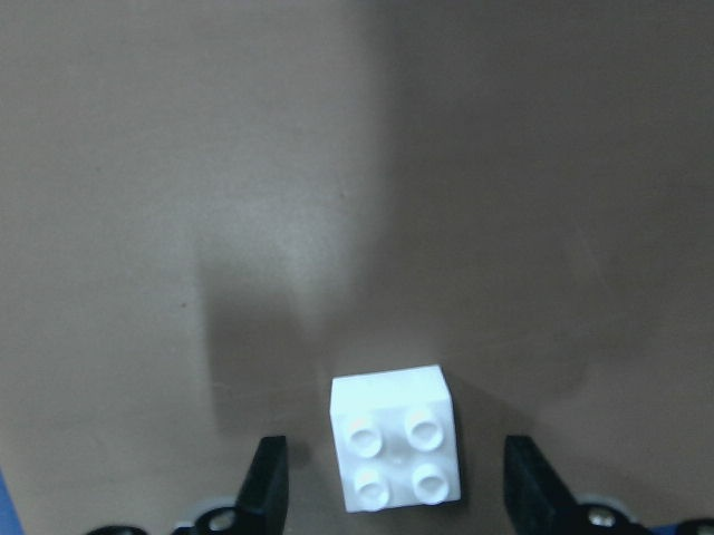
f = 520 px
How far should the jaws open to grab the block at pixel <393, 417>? The block at pixel <393, 417> is roughly 33 mm across.
